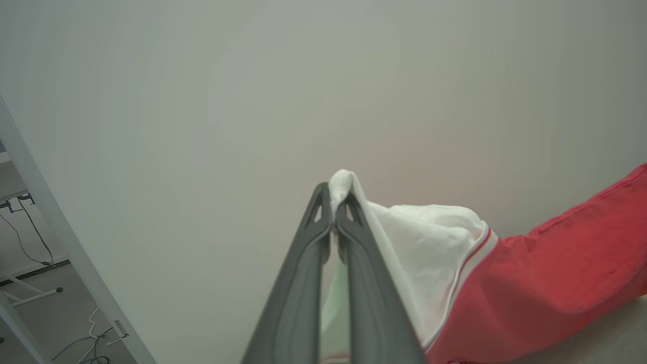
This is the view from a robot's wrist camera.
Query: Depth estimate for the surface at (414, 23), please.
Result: 13.9in
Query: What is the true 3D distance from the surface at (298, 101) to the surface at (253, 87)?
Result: 2.5in
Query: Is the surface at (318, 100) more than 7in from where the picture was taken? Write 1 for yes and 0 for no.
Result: 1
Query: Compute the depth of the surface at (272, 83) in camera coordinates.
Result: 13.3in
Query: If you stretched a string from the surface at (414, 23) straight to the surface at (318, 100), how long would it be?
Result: 7.1in
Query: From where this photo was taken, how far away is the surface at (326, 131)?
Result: 14.1in
